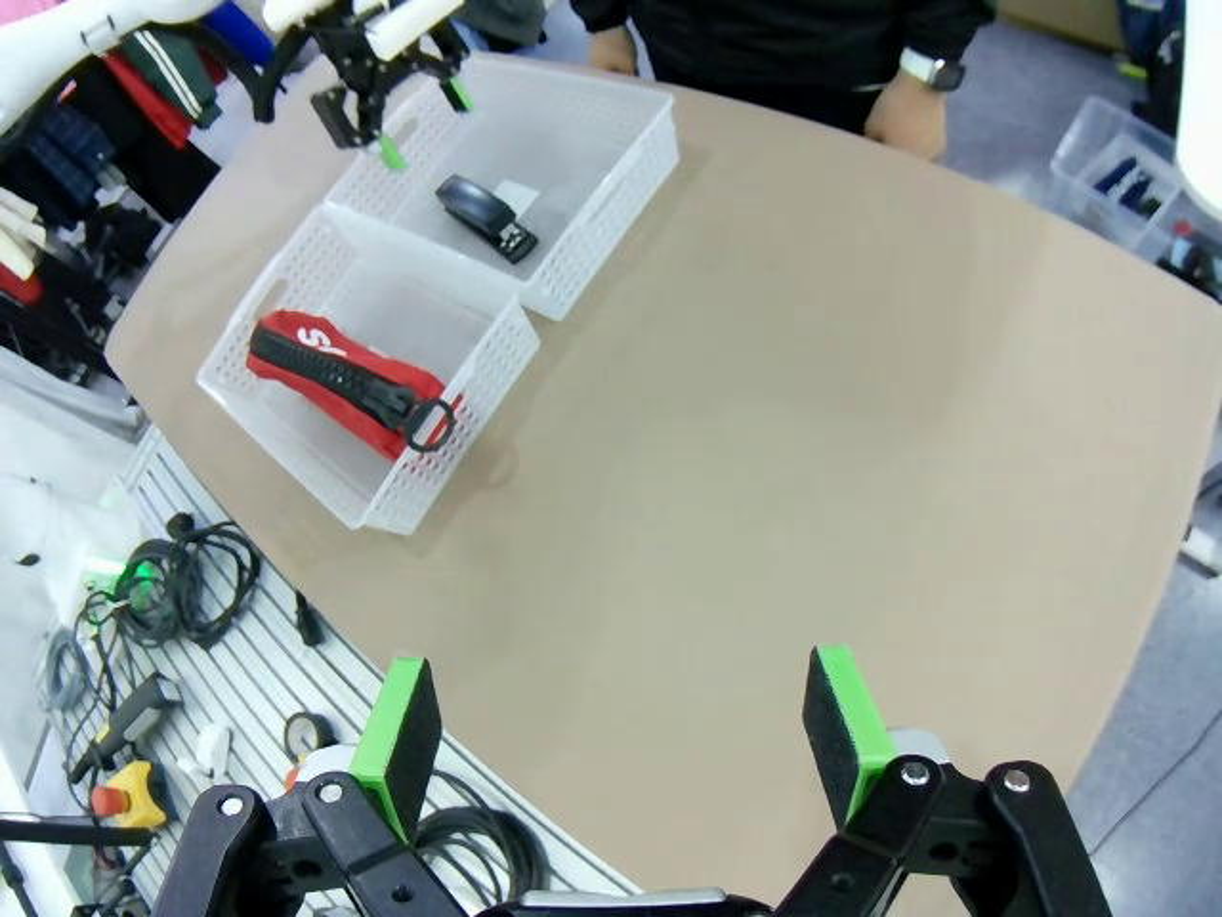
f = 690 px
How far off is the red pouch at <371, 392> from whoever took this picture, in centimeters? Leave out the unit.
47.9

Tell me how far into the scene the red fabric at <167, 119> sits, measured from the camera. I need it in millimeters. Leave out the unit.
1410

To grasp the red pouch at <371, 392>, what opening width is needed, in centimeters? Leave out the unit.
6.2

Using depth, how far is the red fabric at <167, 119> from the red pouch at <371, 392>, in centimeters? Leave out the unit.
163.5

